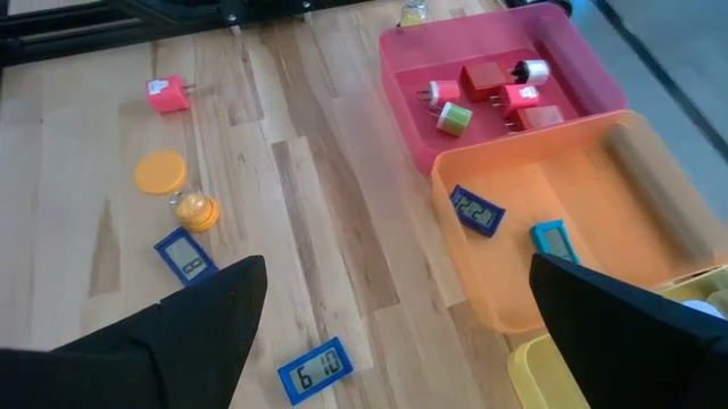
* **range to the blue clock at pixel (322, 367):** 34.1 centimetres
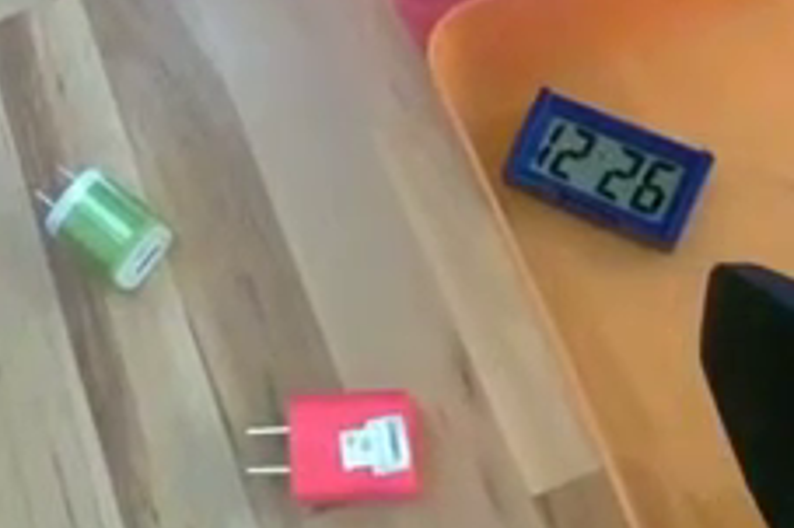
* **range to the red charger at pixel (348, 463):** 34.9 centimetres
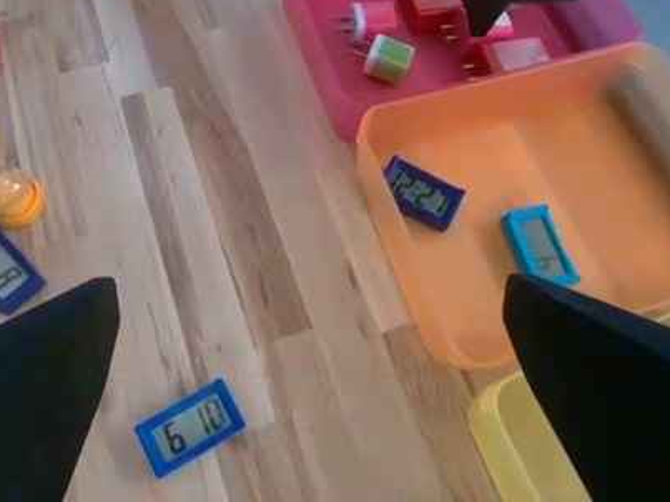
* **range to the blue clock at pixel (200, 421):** 34.2 centimetres
